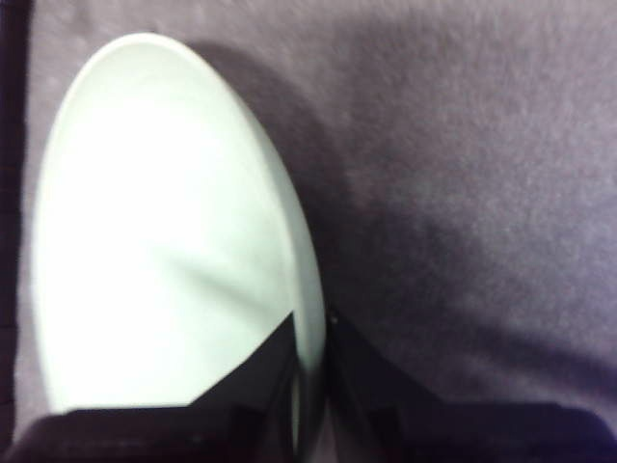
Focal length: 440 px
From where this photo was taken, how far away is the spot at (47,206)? Approximately 23.3 cm
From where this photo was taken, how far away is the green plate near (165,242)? Approximately 19.0 cm
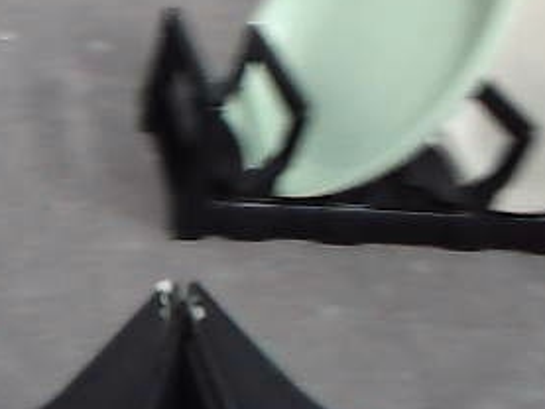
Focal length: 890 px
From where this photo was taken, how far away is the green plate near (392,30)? Approximately 49.4 cm
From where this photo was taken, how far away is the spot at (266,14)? Approximately 55.0 cm
